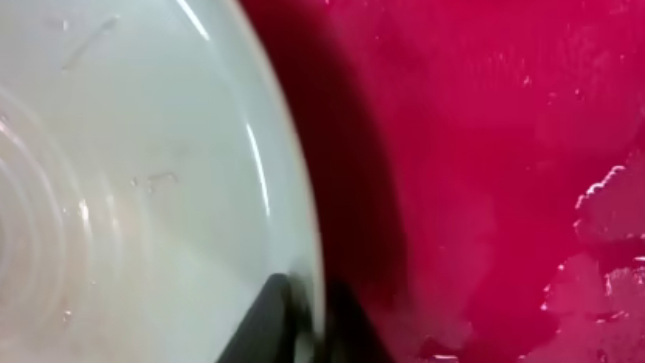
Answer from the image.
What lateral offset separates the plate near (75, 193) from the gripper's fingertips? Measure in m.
About 0.051 m left, I think.
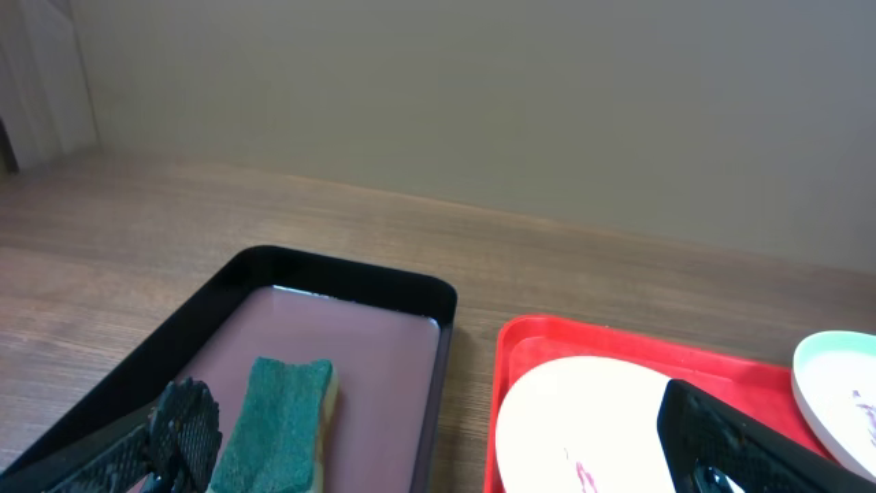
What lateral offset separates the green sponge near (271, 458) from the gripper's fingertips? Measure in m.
About 0.087 m left, I think.
